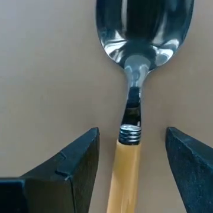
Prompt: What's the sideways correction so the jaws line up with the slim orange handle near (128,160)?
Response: Left: 0.5 cm

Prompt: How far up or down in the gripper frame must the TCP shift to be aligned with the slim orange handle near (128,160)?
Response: Down: 0.9 cm

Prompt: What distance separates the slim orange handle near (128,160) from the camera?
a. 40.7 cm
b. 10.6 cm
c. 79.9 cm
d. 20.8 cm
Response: b

